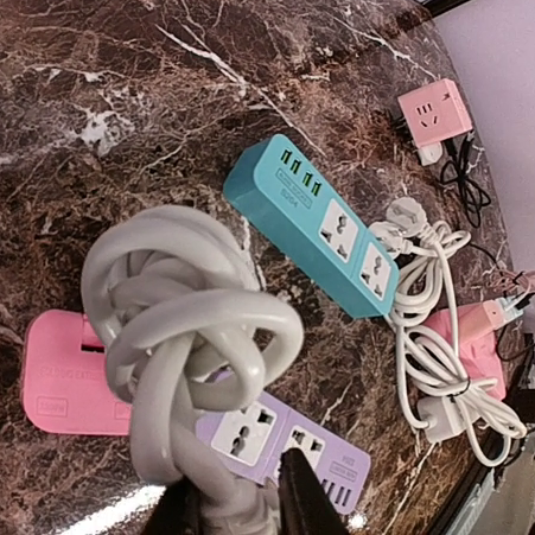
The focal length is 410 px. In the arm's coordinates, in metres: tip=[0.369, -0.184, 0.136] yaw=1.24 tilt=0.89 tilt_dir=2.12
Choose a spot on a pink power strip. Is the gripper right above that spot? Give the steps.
Pink power strip: pixel (68, 399)
Where the gripper would land: (106, 409)
Gap right in the picture ≈ -0.018 m
Gap up in the picture ≈ 0.006 m
Picture right, in the arm's axes = (cos(yaw), sin(yaw)) = (cos(1.24), sin(1.24)) = (0.325, 0.946)
Picture up, in the arm's axes = (-sin(yaw), cos(yaw)) = (-0.946, 0.325)
Move = gap right × picture right + gap up × picture up = -0.018 × (0.325, 0.946) + 0.006 × (-0.946, 0.325) = (-0.012, -0.015) m
Target = tip + move = (0.369, -0.184) + (-0.012, -0.015) = (0.357, -0.199) m
Distance to move = √((-0.012)² + (-0.015)²) = 0.019 m
Lined up (within 0.02 m)? 0.019 < 0.02, so yes
